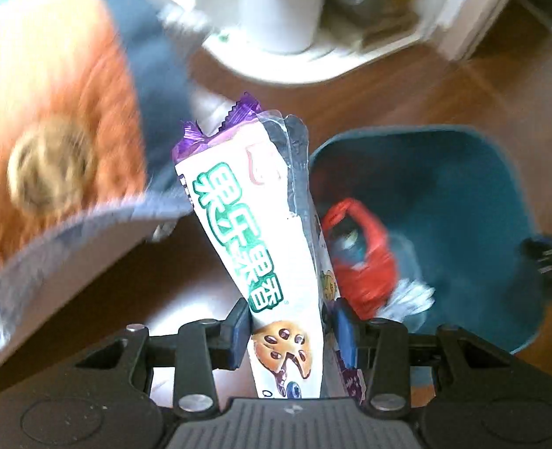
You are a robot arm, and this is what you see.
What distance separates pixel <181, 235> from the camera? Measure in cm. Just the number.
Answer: 54.3
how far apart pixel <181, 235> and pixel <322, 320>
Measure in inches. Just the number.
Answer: 17.8
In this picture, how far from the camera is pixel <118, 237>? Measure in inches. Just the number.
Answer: 13.2
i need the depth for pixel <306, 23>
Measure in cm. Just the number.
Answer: 59.7
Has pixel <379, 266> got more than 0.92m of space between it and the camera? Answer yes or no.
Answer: no
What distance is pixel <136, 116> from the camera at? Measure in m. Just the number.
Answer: 0.222
